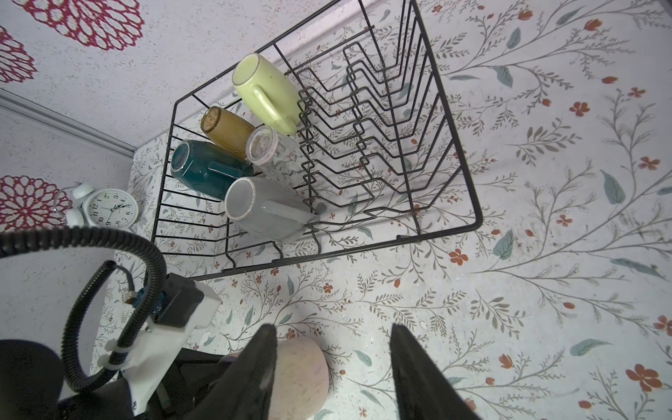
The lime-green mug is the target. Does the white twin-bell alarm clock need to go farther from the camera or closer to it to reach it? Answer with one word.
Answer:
closer
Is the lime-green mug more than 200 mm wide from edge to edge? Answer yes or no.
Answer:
No
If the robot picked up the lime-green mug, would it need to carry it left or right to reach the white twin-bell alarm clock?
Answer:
left
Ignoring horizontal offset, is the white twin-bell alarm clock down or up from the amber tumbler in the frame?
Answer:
down
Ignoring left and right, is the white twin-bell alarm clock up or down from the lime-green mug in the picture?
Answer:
down
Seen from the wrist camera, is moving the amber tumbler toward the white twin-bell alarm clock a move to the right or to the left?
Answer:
left
